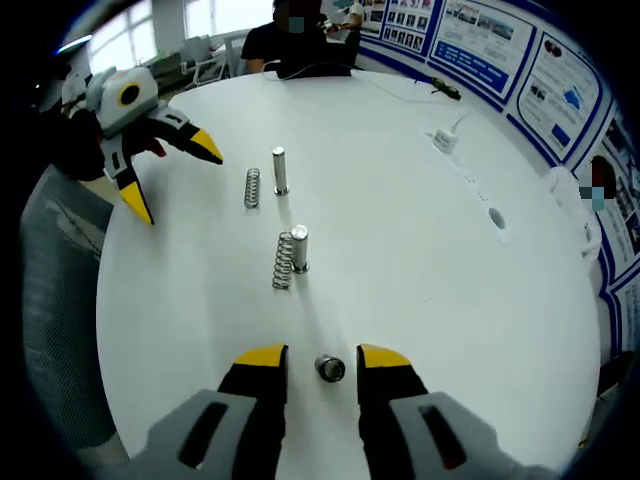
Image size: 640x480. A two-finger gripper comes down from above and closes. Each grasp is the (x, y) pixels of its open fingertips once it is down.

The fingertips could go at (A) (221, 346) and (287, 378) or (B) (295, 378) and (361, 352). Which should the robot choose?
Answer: B

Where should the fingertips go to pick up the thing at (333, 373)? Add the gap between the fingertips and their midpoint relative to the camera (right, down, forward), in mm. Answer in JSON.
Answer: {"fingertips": [[314, 386], [344, 346]], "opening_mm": 36, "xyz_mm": [4, 83, 129]}

